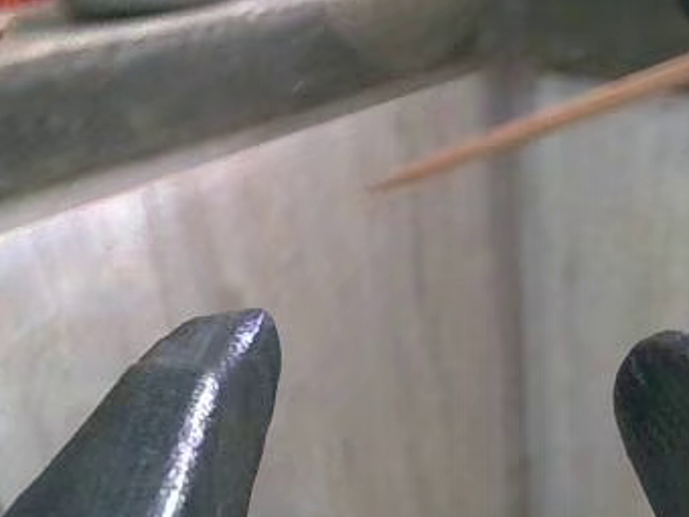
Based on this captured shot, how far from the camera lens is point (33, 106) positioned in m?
0.524

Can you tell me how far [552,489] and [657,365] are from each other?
3.036 feet

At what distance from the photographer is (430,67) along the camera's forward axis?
71.1 cm

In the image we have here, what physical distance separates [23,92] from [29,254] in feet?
0.338

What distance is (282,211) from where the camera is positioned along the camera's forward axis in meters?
0.655

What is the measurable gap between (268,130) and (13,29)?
22.1 centimetres

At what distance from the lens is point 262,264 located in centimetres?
65.8

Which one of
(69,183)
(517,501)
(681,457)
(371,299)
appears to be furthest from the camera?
(517,501)

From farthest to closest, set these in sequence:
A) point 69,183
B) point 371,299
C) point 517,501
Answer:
1. point 517,501
2. point 371,299
3. point 69,183

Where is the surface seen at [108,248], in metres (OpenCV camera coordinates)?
(-0.161, -0.007, 0.578)

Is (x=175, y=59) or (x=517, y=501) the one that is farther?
(x=517, y=501)

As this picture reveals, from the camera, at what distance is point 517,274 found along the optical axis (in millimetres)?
850

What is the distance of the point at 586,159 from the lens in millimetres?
714

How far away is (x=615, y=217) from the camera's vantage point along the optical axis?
28.21 inches

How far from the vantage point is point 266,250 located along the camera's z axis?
657 millimetres

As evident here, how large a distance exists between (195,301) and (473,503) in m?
0.468

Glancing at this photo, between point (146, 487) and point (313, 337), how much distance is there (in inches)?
25.56

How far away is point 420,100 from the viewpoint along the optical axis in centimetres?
71.1

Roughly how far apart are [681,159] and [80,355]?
47.4cm

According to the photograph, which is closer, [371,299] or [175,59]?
[175,59]

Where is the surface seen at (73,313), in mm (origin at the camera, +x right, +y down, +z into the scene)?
(-184, 38, 576)

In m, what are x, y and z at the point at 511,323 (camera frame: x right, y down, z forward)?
(0.180, 0.069, 0.875)

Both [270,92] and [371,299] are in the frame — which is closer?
[270,92]
